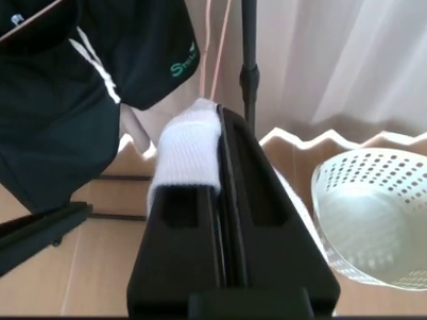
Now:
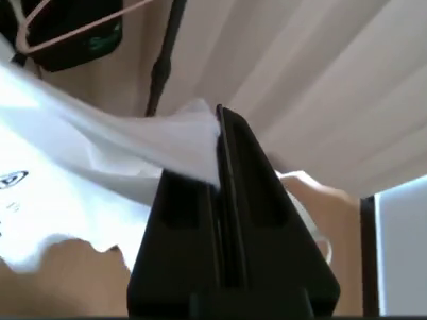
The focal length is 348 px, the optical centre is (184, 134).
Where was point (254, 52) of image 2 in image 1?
[343, 20]
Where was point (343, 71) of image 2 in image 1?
out of view
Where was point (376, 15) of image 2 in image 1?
out of view
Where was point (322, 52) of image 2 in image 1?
out of view
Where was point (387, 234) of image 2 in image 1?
out of view
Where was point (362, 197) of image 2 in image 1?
out of view
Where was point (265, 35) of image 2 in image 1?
out of view
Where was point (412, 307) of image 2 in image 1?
out of view
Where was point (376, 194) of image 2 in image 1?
out of view
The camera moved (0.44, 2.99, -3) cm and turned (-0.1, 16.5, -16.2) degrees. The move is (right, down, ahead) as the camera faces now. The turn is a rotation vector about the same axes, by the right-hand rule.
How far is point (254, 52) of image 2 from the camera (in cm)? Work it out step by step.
In image 1: (343, 20)
Lens distortion: small
Without the rotation = (343, 20) rotated by (0.1, -16.5, 16.2) degrees = (257, 61)
Disparity in y = 61 - 52 = 9 px, too small to triangulate
Depth ≈ 90.6 cm
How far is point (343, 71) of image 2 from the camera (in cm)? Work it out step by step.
In image 1: out of view, so can't triangulate
Depth ≈ 88.8 cm
